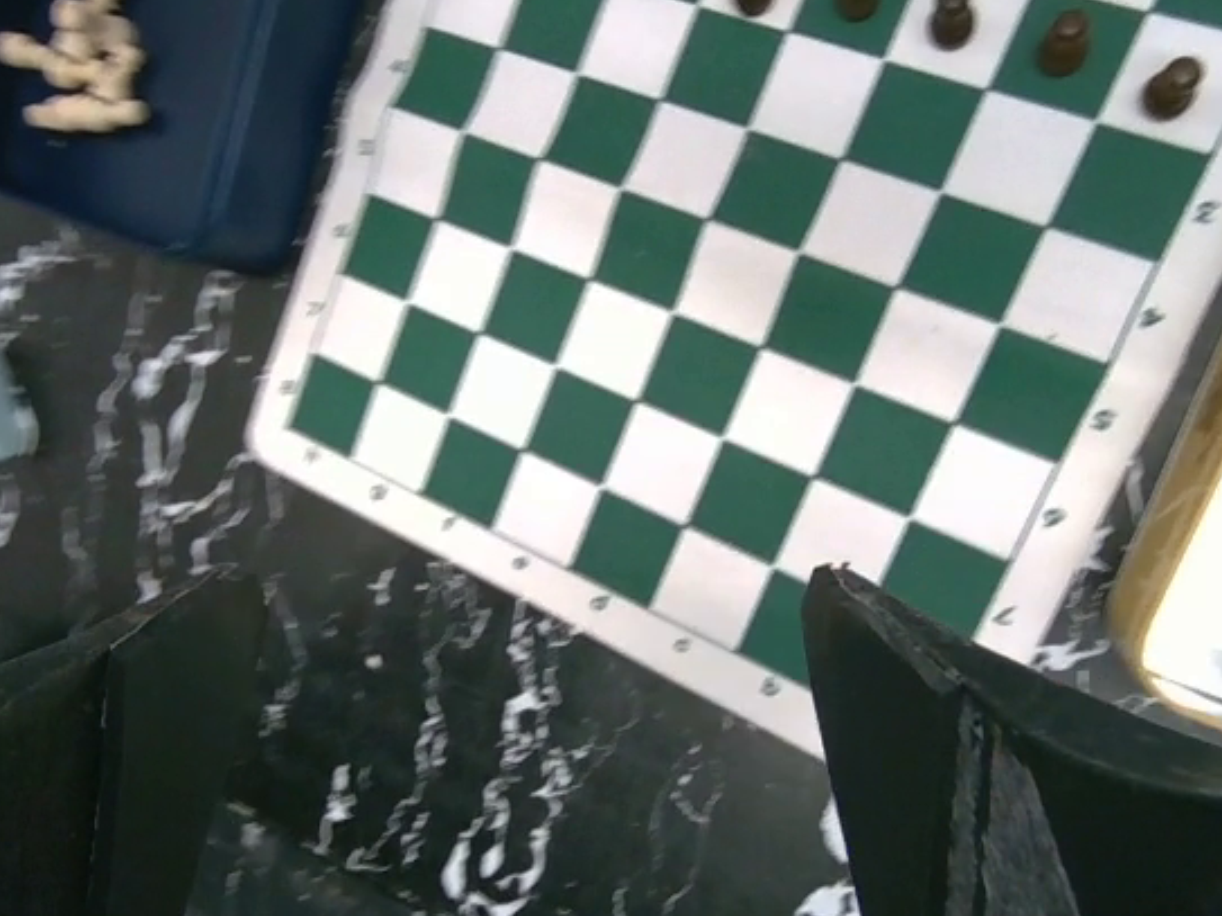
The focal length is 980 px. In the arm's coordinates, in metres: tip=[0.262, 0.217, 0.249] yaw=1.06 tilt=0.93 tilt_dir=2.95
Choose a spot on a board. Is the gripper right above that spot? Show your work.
Board: at (757, 277)
Spot straight below the gripper: (794, 512)
Offset right in the image ≈ -0.012 m
Offset up in the image ≈ 0.087 m
Image right, in the arm's axes = (cos(yaw), sin(yaw)) = (cos(1.06), sin(1.06)) = (0.489, 0.872)
Image up, in the arm's axes = (-sin(yaw), cos(yaw)) = (-0.872, 0.489)
Move = offset right × image right + offset up × image up = -0.012 × (0.489, 0.872) + 0.087 × (-0.872, 0.489) = (-0.082, 0.032) m
Target = tip + move = (0.262, 0.217) + (-0.082, 0.032) = (0.180, 0.249) m
Distance to move = √((-0.082)² + 0.032²) = 0.088 m
Lined up (within 0.02 m)? 0.088 ≥ 0.02, so no
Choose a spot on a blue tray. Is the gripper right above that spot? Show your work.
Blue tray: at (255, 57)
Spot straight below the gripper: (794, 512)
Offset right in the image ≈ -0.196 m
Offset up in the image ≈ 0.179 m
Image right, in the arm's axes = (cos(yaw), sin(yaw)) = (cos(1.06), sin(1.06)) = (0.489, 0.872)
Image up, in the arm's axes = (-sin(yaw), cos(yaw)) = (-0.872, 0.489)
Move = offset right × image right + offset up × image up = -0.196 × (0.489, 0.872) + 0.179 × (-0.872, 0.489) = (-0.252, -0.083) m
Target = tip + move = (0.262, 0.217) + (-0.252, -0.083) = (0.010, 0.134) m
Distance to move = √((-0.252)² + (-0.083)²) = 0.265 m
Lined up (within 0.02 m)? 0.265 ≥ 0.02, so no
